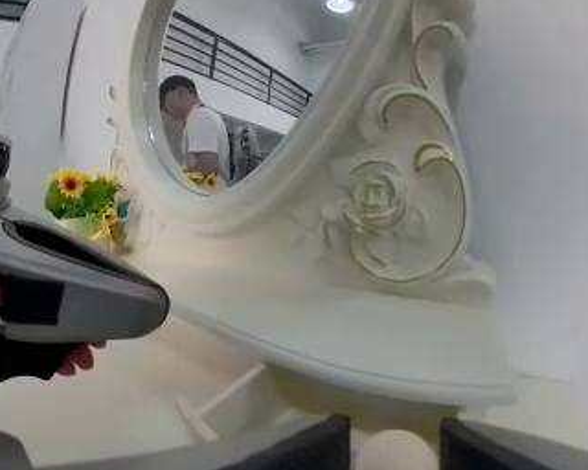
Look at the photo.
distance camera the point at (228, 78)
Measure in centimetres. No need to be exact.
464 centimetres
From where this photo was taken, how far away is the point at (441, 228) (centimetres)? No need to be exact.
22 centimetres
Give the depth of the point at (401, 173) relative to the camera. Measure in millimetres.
238 millimetres
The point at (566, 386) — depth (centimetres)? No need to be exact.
17 centimetres
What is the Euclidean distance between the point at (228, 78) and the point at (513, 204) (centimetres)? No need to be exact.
530 centimetres
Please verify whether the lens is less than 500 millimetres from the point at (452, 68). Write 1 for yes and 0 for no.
1
